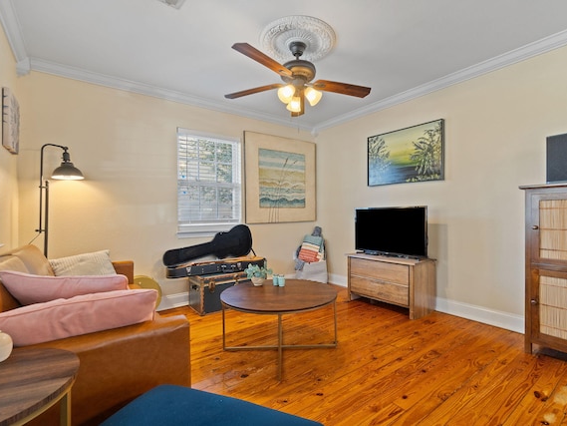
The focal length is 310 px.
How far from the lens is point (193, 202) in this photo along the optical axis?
3.84 m

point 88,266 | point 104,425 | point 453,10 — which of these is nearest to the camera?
point 104,425

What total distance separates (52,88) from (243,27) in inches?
80.0

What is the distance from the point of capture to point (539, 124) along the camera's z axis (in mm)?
2579

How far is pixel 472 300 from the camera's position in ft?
9.99

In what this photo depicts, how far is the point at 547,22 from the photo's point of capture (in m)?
2.24

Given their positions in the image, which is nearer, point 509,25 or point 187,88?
point 509,25

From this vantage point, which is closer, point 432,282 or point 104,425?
point 104,425

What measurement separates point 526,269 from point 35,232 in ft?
14.0

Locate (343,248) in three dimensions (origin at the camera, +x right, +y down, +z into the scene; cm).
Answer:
(89, 53, 448)

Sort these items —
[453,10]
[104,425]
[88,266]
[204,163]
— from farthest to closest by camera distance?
[204,163] → [88,266] → [453,10] → [104,425]

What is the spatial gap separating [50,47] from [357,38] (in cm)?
262

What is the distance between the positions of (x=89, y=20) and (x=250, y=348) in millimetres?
2798

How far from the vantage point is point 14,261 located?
178 cm

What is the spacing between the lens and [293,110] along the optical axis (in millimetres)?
2528

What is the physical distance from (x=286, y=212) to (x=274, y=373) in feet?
8.78

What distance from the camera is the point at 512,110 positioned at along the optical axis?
2744mm

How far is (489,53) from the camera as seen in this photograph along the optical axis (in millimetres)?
2678

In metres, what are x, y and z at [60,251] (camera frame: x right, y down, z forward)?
(-2.16, 0.38, 3.05)

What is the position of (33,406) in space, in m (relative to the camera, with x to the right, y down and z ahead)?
(-0.62, 0.48, 0.78)

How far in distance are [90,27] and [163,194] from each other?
1.70 metres

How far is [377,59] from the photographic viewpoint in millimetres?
2796

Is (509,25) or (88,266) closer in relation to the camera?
(509,25)
